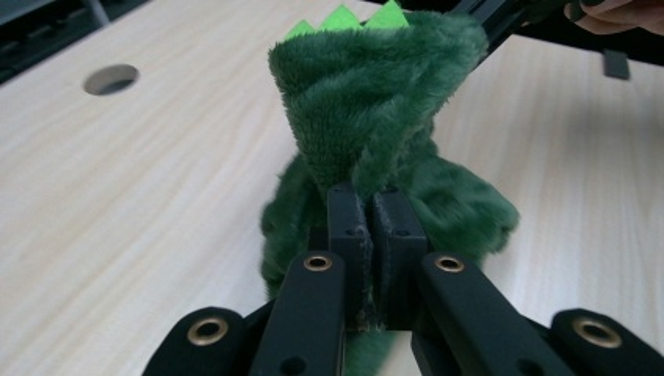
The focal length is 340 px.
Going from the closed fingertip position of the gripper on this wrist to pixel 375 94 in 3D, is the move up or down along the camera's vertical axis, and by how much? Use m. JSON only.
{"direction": "up", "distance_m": 0.038}

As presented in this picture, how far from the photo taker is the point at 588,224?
8.85 inches

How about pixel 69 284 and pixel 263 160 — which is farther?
pixel 263 160

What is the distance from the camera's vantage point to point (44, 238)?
0.221 m

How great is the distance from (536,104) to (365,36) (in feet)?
0.848

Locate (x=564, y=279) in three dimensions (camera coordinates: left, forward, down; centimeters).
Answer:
(-13.9, 20.2, 5.5)

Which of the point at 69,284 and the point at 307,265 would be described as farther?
the point at 69,284

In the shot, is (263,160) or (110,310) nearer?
(110,310)

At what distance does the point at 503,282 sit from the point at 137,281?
0.219 meters

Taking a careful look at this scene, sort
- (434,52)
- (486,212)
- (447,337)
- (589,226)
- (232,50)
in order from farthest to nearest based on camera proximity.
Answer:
(232,50)
(589,226)
(486,212)
(434,52)
(447,337)

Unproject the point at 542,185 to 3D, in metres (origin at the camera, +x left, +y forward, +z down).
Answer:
(-0.153, 0.245, -0.002)

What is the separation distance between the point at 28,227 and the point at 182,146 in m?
0.112

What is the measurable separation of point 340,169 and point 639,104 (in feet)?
1.067

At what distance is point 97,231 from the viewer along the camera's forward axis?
22.4 cm

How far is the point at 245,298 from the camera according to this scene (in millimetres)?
196

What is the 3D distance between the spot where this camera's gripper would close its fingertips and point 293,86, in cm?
4.9

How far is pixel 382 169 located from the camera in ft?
0.351

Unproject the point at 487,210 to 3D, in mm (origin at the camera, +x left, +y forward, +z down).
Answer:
(-73, 159, 10)

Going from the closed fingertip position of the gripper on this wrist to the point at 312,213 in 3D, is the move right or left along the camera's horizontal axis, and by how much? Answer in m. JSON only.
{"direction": "left", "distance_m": 0.019}

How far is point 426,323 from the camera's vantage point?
7.4 centimetres

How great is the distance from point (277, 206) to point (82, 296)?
13.2cm

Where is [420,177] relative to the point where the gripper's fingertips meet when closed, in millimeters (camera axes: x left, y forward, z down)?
(-28, 33, -12)

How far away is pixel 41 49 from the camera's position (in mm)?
1546

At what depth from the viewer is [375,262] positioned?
0.089m

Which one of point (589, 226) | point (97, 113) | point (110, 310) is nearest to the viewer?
point (110, 310)

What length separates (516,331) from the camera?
55 millimetres

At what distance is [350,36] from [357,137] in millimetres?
32
